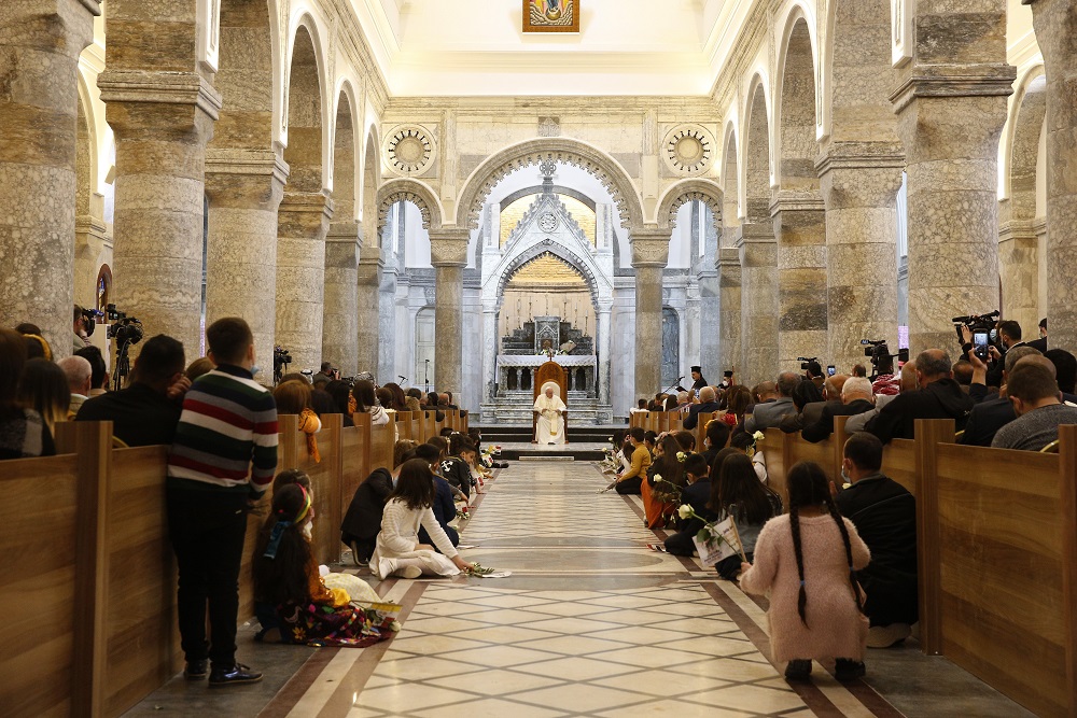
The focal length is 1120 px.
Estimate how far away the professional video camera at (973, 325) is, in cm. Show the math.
Endpoints: (953, 323), (999, 311)
Real size ≈ 32.5 cm
Apparent size = √((999 - 953)² + (323 - 311)²) = 48 px
Depth = focal length · real size / apparent size = 1120 · 32.5 / 48 = 758.3 cm
